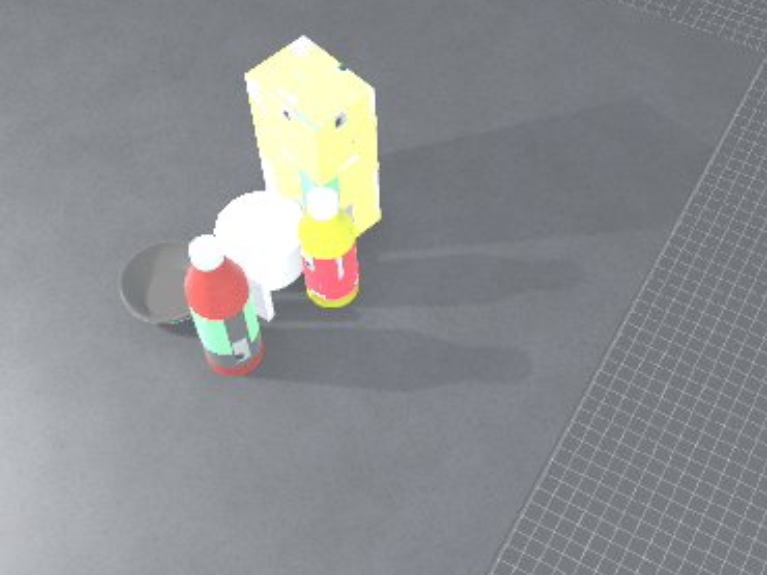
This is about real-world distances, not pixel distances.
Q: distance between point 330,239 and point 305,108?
12.5cm
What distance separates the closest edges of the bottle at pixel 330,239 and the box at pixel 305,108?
0.9cm
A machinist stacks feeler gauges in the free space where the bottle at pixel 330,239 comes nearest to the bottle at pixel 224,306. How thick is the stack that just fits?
7.0cm
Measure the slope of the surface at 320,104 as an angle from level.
0°
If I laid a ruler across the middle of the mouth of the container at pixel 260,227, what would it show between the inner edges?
8.8cm
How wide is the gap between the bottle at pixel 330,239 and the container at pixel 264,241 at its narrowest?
0.7cm
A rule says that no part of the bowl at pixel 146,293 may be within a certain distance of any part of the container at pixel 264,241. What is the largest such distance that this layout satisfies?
1.1cm
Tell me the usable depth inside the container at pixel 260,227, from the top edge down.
5.3cm
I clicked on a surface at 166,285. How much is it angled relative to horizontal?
0°
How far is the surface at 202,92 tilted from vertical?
90°
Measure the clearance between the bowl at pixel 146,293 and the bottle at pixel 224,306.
2.0cm
